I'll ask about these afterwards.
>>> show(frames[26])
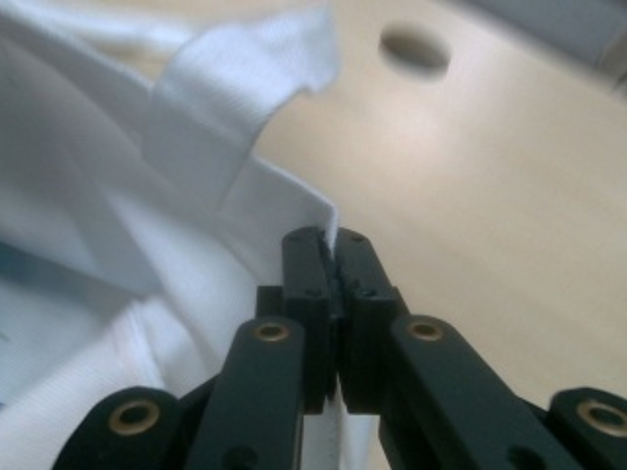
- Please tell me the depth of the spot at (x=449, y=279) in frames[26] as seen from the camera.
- 8.1 inches
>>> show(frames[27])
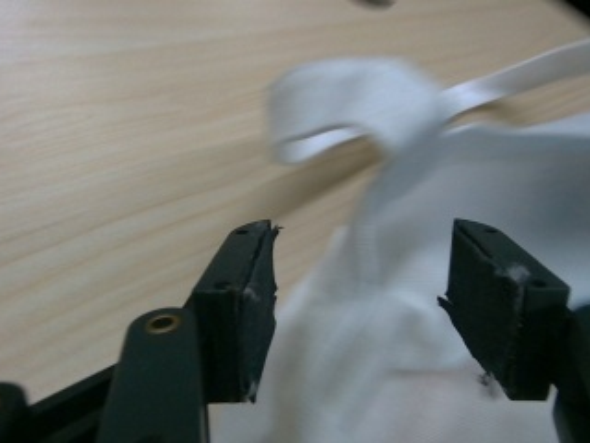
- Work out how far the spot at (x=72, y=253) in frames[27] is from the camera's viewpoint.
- 6.4 inches
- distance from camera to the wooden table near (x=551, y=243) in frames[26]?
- 9.2 inches
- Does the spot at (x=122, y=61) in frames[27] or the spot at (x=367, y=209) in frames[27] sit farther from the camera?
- The spot at (x=122, y=61) in frames[27]
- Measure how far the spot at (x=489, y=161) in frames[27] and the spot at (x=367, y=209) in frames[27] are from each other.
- 2.8 inches
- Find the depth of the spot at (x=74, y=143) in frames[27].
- 7.6 inches
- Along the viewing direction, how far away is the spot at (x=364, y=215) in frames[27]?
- 7.3 inches
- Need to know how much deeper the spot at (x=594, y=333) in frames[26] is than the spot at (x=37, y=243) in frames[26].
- 2.0 inches
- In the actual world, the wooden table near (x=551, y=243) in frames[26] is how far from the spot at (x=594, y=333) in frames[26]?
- 1.9 inches
